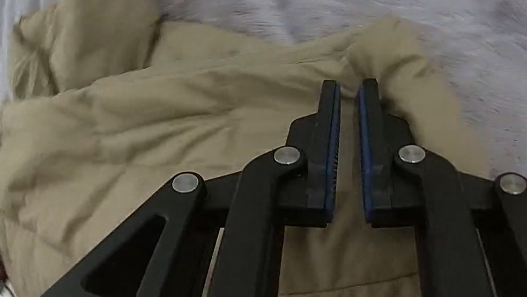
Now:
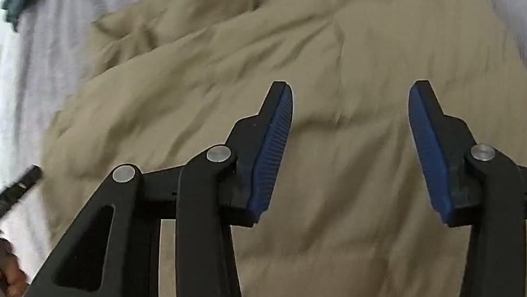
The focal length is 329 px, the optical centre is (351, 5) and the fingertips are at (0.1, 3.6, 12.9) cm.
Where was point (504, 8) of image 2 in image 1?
[494, 99]
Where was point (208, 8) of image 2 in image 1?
[91, 50]
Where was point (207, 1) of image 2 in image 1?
[88, 41]
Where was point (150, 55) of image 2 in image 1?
[39, 104]
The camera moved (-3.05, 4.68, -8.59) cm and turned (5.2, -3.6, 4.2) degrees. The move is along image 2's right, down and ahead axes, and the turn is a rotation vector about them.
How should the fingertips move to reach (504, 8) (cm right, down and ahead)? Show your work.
Match in image 1: (494, 99)
Lens distortion: significant, but it mostly cancels in the depth
Without the rotation = (494, 99) rotated by (-5.2, 3.6, -4.2) degrees = (532, 123)
Shift in y = 123 - 8 = 115 px
Pixels from centre = 123 - 5 = 118 px
Depth = (focal length * move down - pixels from centre * move ahead) / shift = (329 * 4.68 - 118 * (-8.59)) / 115 = (1539.72 - (-1013.62)) / 115 = 2553.34 / 115 = 22.2 cm
Right of the camera ≈ 11.2 cm
Down from the camera ≈ 0.3 cm
From the fingertips = (right, down, depth) - fingertips = (11.2, 0.3, 22.2) - (0.1, 3.6, 12.9) = (11.1, -3.3, 9.3) cm
Is that point where the fingertips would close? no
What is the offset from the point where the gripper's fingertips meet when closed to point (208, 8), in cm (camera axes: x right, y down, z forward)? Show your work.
Match in image 1: (91, 50)
Lens distortion: too large to triangulate
Estimated depth ≈ 23.8 cm
Right of the camera ≈ -11.1 cm
Down from the camera ≈ 0.3 cm
From the fingertips = (right, down, depth) - fingertips = (-11.1, 0.3, 23.8) - (0.1, 3.6, 12.9) = (-11.2, -3.3, 10.9) cm
Is that point where the fingertips would close? no
